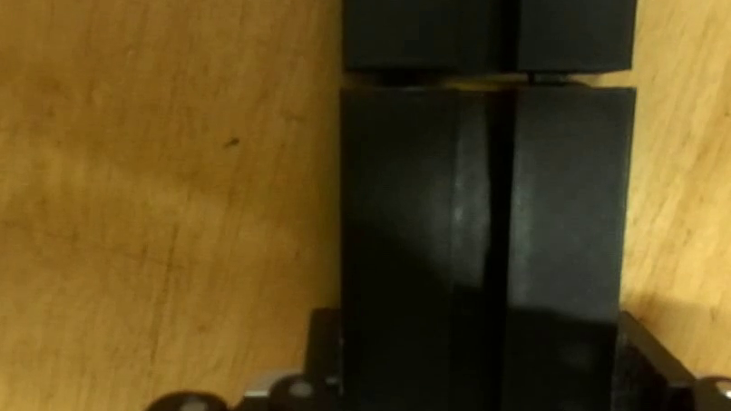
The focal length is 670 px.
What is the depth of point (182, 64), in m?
0.155
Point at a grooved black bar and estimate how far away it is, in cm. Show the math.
Location: (574, 120)
Opposite edges: (508, 283), (618, 291)
Size in pixels = √((618 - 508)² + (291 - 283)²) = 110 px
Real size ≈ 2.4 cm
Distance = focal length × real size / size in pixels = 670 × 2.4 / 110 = 14.6 cm
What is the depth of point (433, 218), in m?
0.144
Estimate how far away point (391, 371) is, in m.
0.152
